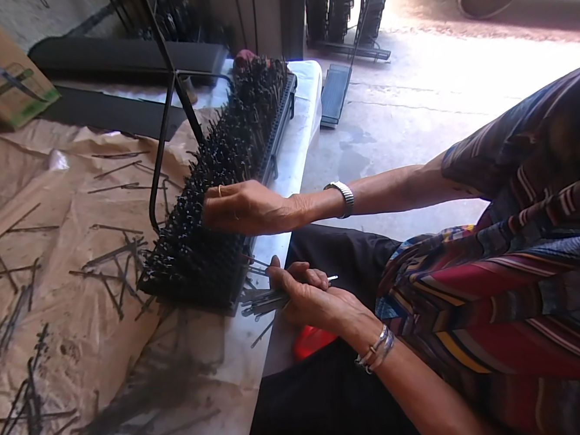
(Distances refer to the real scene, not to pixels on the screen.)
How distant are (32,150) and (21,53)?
24.8 centimetres

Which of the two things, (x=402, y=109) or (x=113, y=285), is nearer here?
(x=113, y=285)

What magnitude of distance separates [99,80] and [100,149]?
36.6 cm

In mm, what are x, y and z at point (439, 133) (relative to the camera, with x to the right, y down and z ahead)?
(980, -552, 1599)

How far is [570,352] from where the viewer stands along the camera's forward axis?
174 millimetres

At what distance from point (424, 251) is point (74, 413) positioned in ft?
1.914

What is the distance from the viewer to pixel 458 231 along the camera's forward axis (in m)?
0.393

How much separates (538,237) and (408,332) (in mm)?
211

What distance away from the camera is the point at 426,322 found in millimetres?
333

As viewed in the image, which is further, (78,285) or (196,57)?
(196,57)

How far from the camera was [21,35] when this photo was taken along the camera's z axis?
90.7 centimetres

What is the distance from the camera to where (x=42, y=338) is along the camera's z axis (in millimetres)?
411

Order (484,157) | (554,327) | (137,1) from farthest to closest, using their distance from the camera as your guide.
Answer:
(137,1), (484,157), (554,327)

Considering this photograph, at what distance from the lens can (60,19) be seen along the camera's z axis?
102.4 centimetres

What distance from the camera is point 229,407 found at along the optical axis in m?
0.356

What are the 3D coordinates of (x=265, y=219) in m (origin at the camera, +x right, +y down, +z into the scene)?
(-0.033, 0.003, 0.319)

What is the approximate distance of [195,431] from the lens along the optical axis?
13.58 inches

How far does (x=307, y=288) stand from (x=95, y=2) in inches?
64.68

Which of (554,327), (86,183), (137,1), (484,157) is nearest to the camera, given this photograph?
(554,327)

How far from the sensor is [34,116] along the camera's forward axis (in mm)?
706

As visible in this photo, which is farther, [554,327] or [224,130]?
[224,130]

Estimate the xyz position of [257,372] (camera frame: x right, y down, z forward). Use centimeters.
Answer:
(-5.1, 24.2, 38.3)

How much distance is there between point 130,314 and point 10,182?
483 mm
